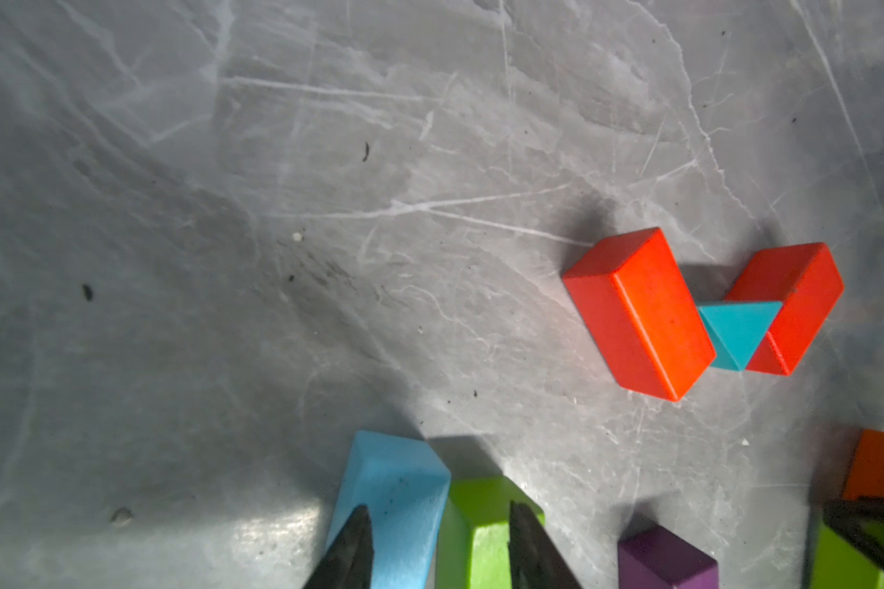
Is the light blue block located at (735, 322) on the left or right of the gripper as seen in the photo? right
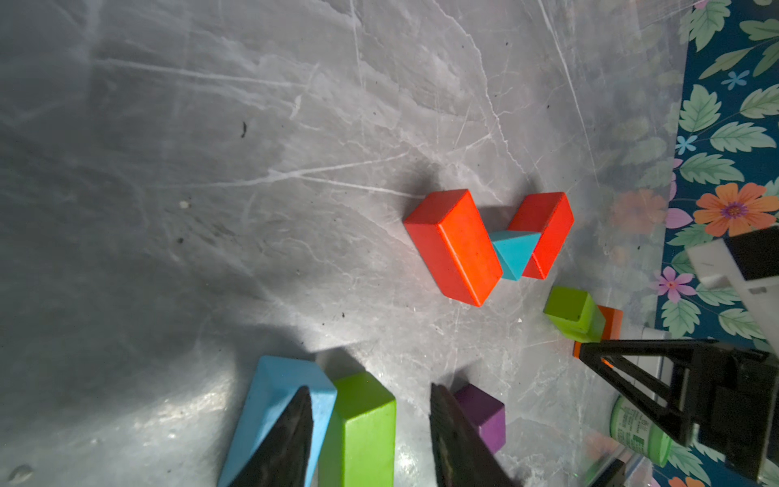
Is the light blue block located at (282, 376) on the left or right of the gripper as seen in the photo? left
